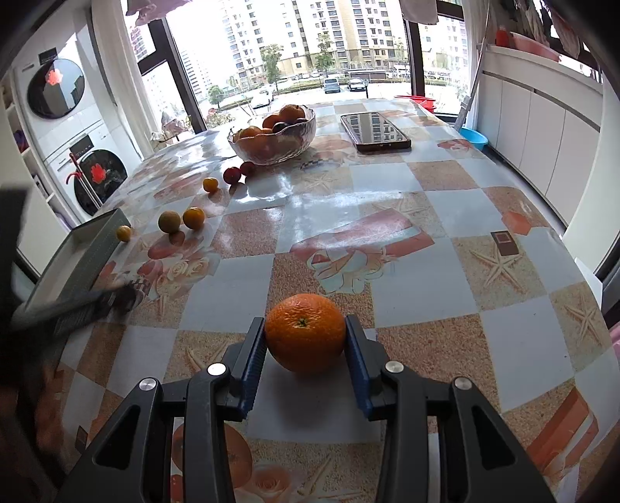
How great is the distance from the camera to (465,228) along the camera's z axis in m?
0.15

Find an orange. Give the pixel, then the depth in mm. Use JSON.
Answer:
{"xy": [305, 333], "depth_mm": 97}

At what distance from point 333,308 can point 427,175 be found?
18.9cm

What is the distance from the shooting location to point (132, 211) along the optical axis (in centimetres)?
32.0

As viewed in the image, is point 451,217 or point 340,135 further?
point 340,135

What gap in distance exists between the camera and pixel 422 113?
35.0 cm

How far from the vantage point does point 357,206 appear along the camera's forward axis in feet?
0.64

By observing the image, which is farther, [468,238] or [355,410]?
[468,238]

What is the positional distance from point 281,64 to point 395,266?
122.31 inches

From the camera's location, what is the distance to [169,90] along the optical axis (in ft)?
4.25

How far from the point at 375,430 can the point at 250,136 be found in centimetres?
30.9

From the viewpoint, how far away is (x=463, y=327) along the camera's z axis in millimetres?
110

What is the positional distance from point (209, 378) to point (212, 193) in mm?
254

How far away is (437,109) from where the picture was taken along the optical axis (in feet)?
4.61

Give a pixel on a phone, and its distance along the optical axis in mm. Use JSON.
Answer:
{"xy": [374, 132], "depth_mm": 286}

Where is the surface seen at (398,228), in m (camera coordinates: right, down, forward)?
(0.072, -0.028, 0.170)

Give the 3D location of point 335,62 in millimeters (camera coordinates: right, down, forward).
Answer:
(394, -2500, 2136)

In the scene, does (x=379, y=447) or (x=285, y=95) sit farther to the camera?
(x=285, y=95)

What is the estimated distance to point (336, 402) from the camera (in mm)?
102
